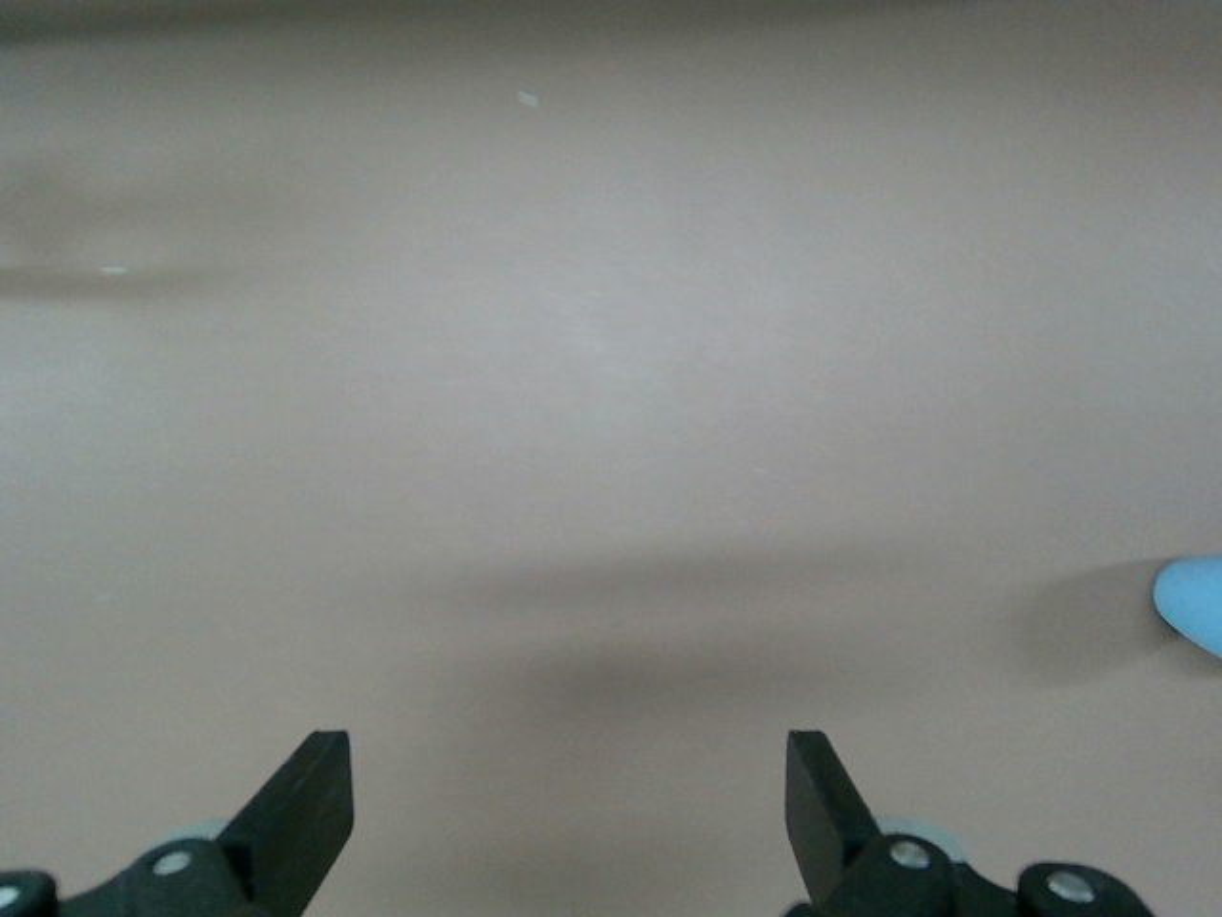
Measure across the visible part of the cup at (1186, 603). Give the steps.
Real size ~ 5.6 cm
Opposite edges: (1186, 558), (1186, 639)
Size in the image = 639 - 558 = 81 px
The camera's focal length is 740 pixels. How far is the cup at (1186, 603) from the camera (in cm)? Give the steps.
Distance = focal length * real size / size in the image = 740 * 5.6 / 81 = 51.2 cm
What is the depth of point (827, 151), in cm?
52.0
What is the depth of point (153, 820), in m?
0.573
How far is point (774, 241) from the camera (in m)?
0.526
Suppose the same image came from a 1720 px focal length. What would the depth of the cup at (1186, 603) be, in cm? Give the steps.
Distance = focal length * real size / size in the image = 1720 * 5.6 / 81 = 118.9 cm
